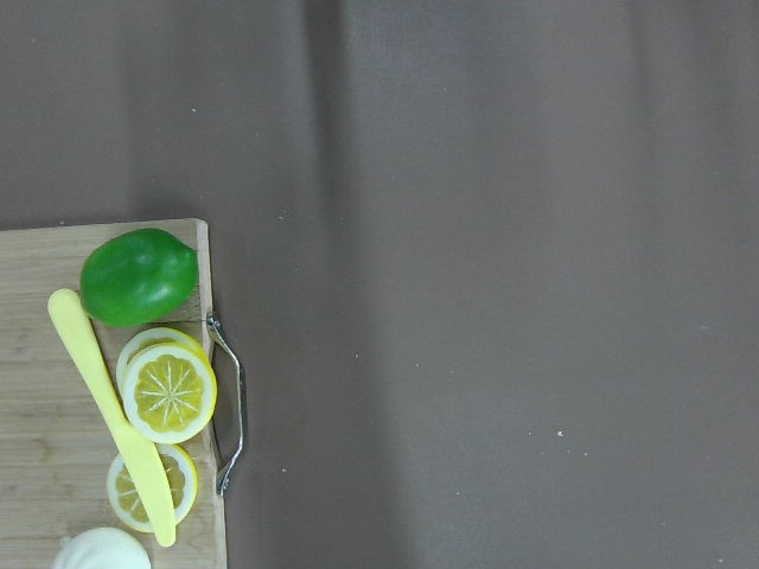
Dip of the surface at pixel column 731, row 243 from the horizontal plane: 0°
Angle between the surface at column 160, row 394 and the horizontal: 1°
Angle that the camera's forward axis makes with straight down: 5°
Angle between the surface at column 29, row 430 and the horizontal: 0°
